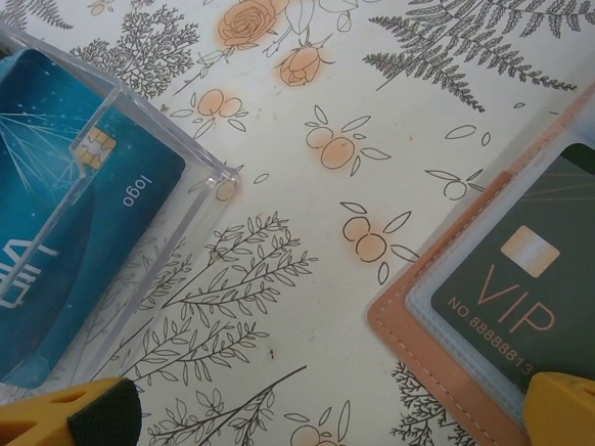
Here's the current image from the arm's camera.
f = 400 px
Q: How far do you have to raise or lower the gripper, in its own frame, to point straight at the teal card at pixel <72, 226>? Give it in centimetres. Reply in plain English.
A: The up/down offset of the teal card at pixel <72, 226> from the tool axis, in the gripper's frame, is 2.4 centimetres up.
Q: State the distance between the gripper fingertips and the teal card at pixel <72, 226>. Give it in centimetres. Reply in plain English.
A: The distance from the fingertips to the teal card at pixel <72, 226> is 9.5 centimetres.
